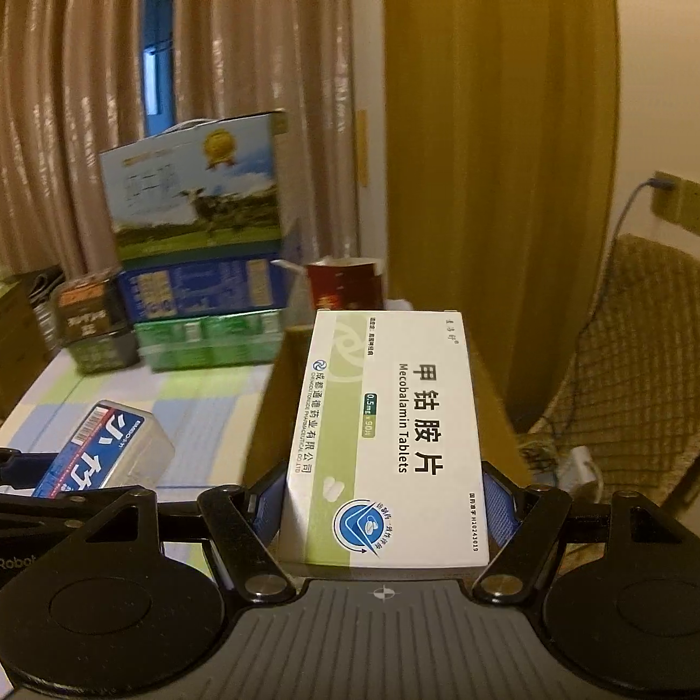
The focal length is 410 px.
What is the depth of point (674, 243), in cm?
57.7
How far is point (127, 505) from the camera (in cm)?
7.4
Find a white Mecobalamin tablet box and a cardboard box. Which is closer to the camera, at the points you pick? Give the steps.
White Mecobalamin tablet box: pixel (385, 482), depth ≈ 12.6 cm
Cardboard box: pixel (200, 186), depth ≈ 46.9 cm
Compare the depths: 12.6 < 46.9
Closer to the camera: white Mecobalamin tablet box
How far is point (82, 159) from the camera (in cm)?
112.8
